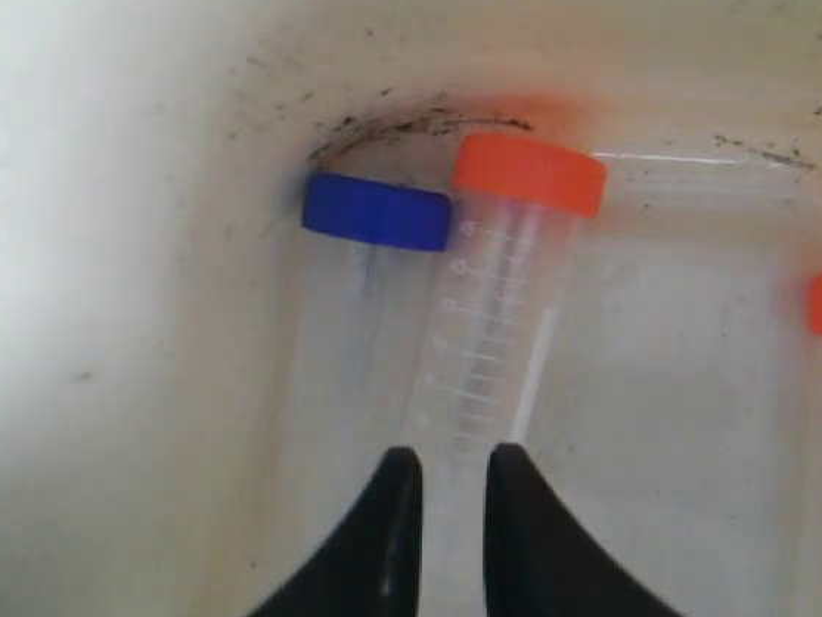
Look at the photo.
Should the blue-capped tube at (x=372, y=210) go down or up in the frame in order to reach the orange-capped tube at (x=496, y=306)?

down

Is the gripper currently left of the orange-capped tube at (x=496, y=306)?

yes

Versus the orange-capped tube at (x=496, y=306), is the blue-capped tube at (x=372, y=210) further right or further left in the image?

left

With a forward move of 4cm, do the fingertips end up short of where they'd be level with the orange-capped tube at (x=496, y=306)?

yes

